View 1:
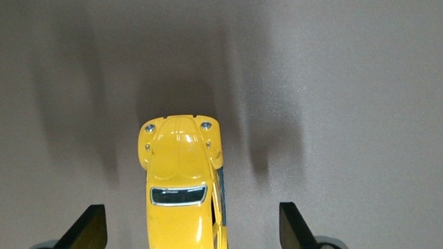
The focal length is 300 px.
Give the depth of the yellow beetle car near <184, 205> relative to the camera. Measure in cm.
around 13.2cm
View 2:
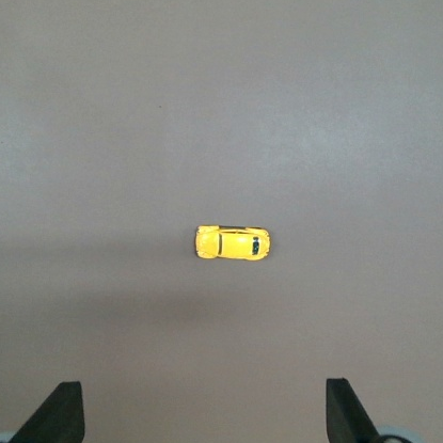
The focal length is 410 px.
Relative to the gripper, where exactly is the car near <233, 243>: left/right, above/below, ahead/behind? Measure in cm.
1.5cm right / 0.3cm up / 40.6cm forward
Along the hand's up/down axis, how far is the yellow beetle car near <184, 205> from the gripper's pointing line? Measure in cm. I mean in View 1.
1.5cm up
